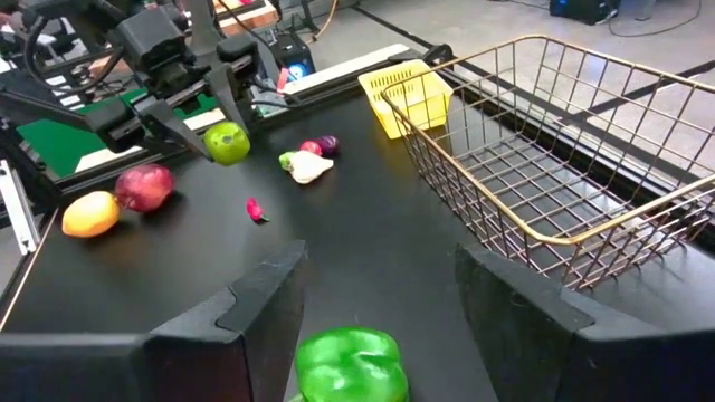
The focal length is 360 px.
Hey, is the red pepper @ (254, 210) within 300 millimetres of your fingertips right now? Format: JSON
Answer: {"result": false}
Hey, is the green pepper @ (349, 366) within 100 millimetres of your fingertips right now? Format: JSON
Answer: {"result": false}
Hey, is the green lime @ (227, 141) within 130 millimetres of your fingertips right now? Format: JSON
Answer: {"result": false}
